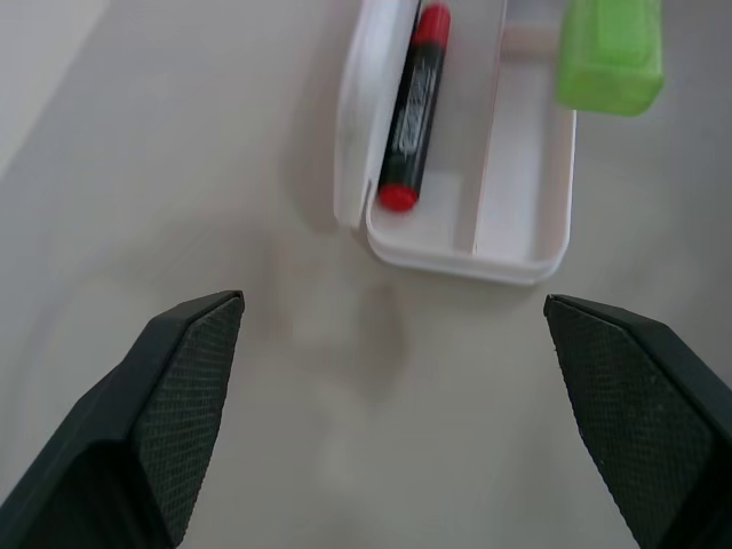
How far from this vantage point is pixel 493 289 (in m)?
0.191

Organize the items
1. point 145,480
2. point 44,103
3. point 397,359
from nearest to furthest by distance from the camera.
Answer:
point 145,480 → point 397,359 → point 44,103

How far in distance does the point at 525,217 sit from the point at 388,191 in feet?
0.210

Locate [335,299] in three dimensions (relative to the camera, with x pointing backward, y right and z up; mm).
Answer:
(-197, -13, -10)

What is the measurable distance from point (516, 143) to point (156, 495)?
211 mm

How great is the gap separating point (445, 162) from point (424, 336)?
8.7 centimetres

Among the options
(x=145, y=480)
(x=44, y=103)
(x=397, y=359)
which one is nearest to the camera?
(x=145, y=480)

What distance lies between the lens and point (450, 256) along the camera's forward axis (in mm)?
192

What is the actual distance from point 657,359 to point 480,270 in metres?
0.125

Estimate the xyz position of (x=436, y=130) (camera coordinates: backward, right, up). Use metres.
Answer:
(-0.226, 0.035, 0.073)

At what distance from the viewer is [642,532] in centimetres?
6.9

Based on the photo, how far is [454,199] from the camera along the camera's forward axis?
211 mm

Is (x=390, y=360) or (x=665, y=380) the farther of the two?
(x=390, y=360)

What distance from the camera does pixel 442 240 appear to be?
20.3 cm

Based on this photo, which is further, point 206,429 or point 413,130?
point 413,130

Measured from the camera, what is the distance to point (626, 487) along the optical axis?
0.238 feet

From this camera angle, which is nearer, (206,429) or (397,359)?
(206,429)

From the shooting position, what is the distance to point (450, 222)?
0.207m

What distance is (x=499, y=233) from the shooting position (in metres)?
0.203

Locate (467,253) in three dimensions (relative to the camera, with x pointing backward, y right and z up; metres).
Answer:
(-0.200, 0.045, 0.010)

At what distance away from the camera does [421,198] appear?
0.695ft

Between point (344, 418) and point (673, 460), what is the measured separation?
0.128 m

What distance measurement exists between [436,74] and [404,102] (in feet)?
0.082
